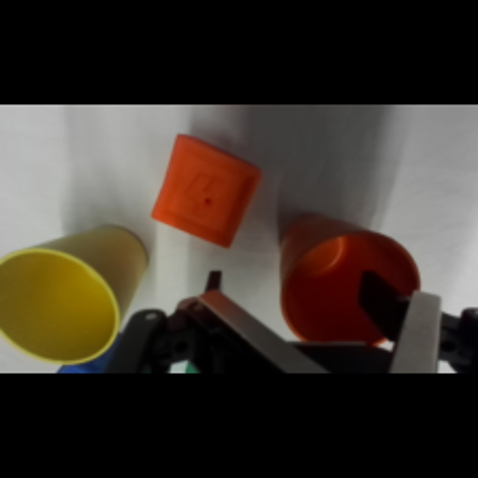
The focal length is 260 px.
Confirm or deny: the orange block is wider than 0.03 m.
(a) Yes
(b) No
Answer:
a
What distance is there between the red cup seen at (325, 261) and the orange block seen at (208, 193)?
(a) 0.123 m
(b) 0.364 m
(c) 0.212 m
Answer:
a
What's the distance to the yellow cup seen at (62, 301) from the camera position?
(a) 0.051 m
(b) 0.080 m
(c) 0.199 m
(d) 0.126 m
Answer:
c
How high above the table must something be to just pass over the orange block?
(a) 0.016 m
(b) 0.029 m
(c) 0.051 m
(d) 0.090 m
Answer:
c
